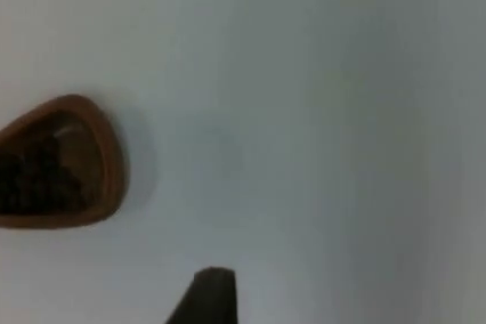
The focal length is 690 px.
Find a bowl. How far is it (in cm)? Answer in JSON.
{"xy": [90, 153], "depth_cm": 41.1}
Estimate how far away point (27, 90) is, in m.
0.425
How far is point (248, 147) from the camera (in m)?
0.412
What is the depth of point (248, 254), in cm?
40.0
